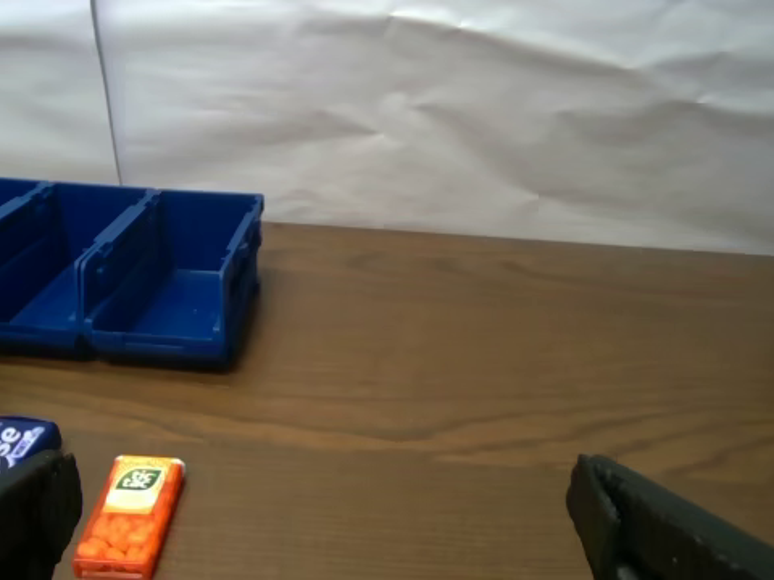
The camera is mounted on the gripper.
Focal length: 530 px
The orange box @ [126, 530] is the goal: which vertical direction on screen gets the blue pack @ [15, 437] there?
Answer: Down.
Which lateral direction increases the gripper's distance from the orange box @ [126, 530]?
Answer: Right.
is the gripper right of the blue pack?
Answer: Yes.
